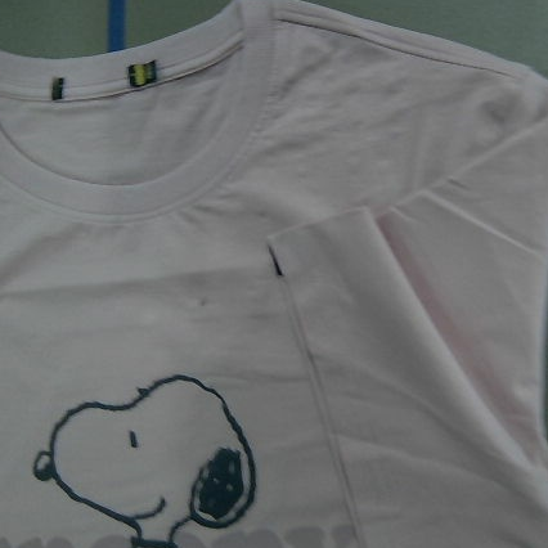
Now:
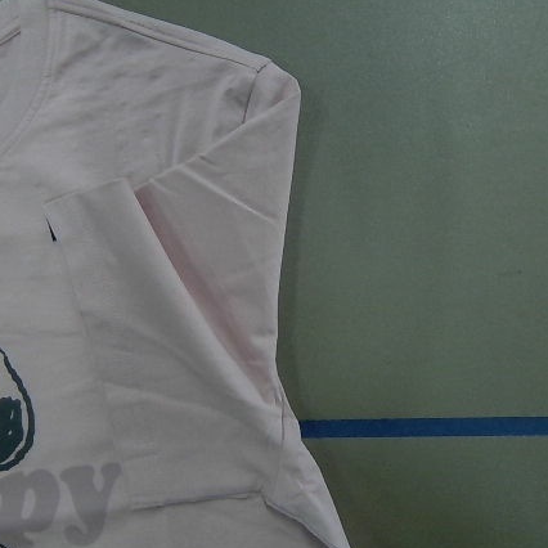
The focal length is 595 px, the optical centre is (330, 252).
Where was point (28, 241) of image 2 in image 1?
[252, 274]
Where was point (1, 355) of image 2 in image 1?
[220, 401]
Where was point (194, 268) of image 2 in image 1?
[440, 307]
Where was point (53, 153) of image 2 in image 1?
[278, 178]
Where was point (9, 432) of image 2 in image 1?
[228, 487]
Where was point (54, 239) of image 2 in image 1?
[280, 274]
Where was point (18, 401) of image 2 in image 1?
[238, 453]
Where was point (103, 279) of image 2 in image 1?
[337, 318]
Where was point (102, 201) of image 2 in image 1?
[334, 231]
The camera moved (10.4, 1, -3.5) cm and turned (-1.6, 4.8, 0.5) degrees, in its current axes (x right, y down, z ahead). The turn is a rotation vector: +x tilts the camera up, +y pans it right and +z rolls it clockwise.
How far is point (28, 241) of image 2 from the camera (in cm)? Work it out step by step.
Match in image 1: (252, 274)
Lens distortion: small
Corrected for the turn = (252, 274) rotated by (1.6, -4.8, -0.5) degrees = (201, 258)
Parallax in x = 201 - 28 = 173 px
Pixels from centre = 201 - 330 = -129 px
Depth = (focal length * move right - pixels from centre * move ahead) / parallax = (595 * 10.4 - (-129) * (-3.5)) / 173 = (6188 - 451.5) / 173 = 5736.5 / 173 = 33.2 cm
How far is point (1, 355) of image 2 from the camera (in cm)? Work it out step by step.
Match in image 1: (220, 401)
Lens distortion: small
Corrected for the turn = (220, 401) rotated by (1.6, -4.8, -0.5) degrees = (170, 387)
Parallax in x = 170 - 1 = 169 px
Pixels from centre = 170 - 330 = -160 px
Depth = (focal length * move right - pixels from centre * move ahead) / parallax = (595 * 10.4 - (-160) * (-3.5)) / 169 = (6188 - 560) / 169 = 5628 / 169 = 33.3 cm
